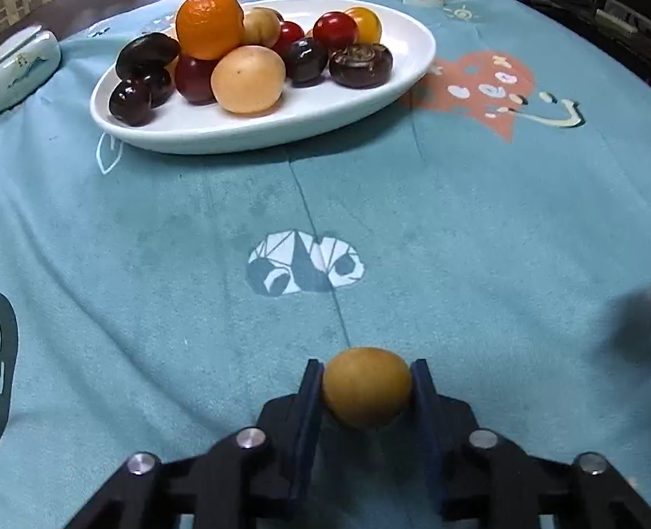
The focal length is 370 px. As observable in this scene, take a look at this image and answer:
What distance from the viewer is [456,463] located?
70mm

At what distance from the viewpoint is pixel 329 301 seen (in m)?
0.14

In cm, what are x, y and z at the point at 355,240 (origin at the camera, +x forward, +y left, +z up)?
(16.0, -1.3, 1.0)

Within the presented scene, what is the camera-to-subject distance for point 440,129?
0.20m

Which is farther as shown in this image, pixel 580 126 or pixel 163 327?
pixel 580 126

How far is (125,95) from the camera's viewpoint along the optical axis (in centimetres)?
20.0

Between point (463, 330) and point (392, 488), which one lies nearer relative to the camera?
point (392, 488)

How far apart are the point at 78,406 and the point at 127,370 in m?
0.03

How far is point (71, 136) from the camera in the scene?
24.4cm

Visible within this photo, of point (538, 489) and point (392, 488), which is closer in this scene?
point (538, 489)

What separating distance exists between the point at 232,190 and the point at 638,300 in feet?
0.69

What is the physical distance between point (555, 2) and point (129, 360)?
1.26 metres

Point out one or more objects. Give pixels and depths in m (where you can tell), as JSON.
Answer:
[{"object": "bench", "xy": [455, 231], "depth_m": 0.159}, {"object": "white oval ceramic plate", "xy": [413, 69]}, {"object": "small tan-yellow oval fruit", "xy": [367, 396], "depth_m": 0.102}, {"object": "pale lidded ceramic jar", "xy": [21, 67]}]

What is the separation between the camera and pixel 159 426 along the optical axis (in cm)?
11.7

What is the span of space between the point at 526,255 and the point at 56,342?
8.75 inches

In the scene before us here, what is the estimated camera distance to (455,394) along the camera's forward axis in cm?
11.9

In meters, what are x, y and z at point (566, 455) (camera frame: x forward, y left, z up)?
(0.099, -0.085, -0.069)

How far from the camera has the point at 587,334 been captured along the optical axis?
0.407 feet
